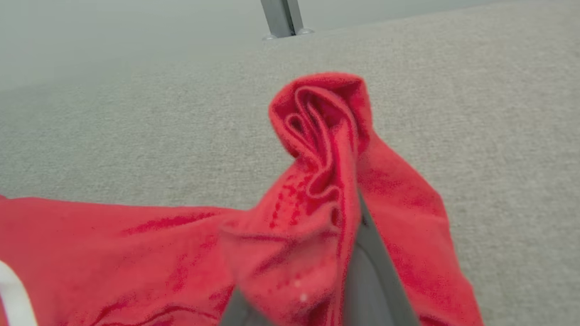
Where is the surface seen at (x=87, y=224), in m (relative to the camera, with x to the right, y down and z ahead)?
(-0.103, 0.031, 0.185)

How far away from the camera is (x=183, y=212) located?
177mm

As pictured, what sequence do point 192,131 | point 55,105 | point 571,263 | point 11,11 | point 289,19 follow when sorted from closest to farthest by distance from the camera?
point 571,263 → point 192,131 → point 55,105 → point 289,19 → point 11,11

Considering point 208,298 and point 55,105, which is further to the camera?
point 55,105

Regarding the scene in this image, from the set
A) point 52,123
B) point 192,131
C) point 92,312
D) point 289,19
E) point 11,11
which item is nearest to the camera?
point 92,312

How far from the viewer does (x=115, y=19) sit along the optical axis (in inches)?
26.11

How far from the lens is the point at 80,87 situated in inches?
14.87

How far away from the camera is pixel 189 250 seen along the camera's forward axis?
0.526ft

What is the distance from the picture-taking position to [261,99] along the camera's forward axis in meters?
0.26

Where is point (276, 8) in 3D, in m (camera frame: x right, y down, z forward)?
(-0.025, -0.274, 0.610)

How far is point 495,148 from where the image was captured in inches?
6.91

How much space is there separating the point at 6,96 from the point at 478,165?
499mm

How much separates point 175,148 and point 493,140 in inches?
7.79

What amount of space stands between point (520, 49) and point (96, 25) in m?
0.72

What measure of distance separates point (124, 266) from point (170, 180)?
0.07 m

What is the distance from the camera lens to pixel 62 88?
0.39 metres

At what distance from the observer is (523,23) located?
10.41 inches

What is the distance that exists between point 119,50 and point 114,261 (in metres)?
0.66

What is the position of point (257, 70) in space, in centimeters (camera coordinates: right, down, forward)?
(-2.8, -8.0, 30.2)

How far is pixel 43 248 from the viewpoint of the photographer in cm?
17.6

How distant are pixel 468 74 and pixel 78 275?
25.2 centimetres

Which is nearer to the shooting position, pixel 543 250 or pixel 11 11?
pixel 543 250

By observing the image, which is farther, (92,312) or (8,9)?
(8,9)
